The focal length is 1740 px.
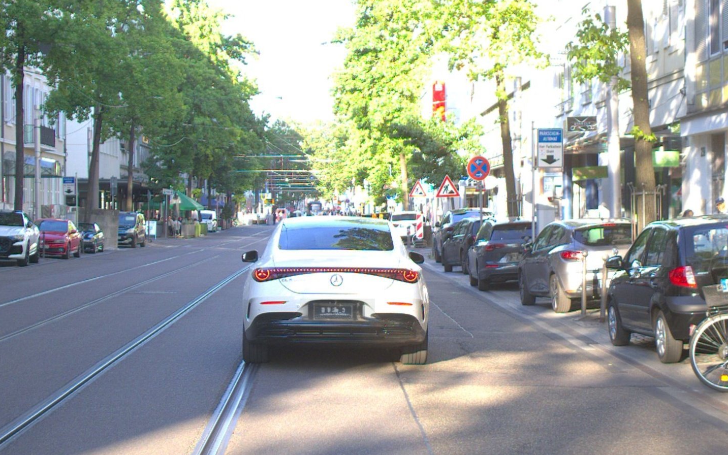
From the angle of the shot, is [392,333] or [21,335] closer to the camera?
[392,333]

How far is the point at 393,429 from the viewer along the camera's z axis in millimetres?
12080

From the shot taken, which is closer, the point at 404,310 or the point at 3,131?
the point at 404,310

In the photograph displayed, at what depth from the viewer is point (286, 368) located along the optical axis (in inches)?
656

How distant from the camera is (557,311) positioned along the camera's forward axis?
28.5 m

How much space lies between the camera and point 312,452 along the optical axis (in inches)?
428

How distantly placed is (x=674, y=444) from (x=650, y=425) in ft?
3.77

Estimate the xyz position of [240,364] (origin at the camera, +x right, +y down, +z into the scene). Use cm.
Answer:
(-121, 134, 1708)

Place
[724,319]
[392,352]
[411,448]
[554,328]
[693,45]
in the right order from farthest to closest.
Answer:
1. [693,45]
2. [554,328]
3. [392,352]
4. [724,319]
5. [411,448]

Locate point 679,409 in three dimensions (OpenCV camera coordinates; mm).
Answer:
(2595, 1487, 14343)

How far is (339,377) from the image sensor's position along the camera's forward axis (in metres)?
15.9

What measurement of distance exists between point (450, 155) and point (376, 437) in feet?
159

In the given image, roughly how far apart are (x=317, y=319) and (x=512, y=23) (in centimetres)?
2401

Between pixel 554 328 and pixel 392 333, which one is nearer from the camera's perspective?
pixel 392 333

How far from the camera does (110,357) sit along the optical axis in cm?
1773

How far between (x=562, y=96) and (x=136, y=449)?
57137 mm

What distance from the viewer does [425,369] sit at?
1678cm

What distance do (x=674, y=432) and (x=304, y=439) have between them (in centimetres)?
282

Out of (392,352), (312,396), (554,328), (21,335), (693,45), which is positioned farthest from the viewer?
(693,45)

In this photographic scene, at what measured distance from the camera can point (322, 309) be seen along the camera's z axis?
52.2ft

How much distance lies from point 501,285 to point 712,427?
71.7 ft

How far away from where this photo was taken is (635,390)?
51.1 ft

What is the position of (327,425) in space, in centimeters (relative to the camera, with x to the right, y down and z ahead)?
(-26, 140, 1235)
